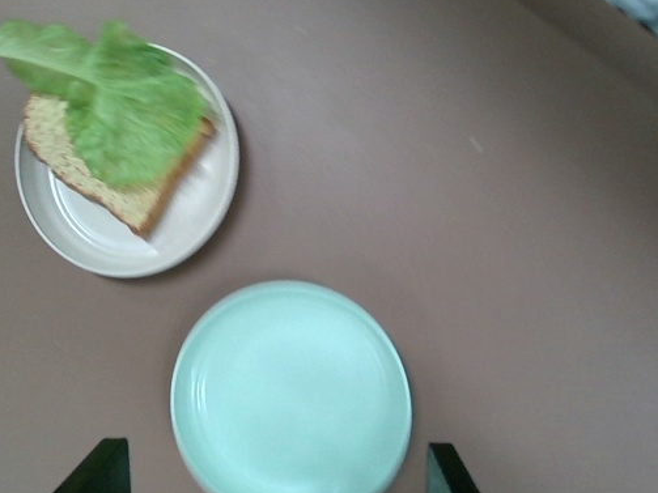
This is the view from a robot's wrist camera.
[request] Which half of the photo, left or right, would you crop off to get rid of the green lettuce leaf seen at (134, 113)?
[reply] Left
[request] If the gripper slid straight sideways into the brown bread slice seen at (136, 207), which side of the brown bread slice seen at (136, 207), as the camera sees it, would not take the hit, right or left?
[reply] Left
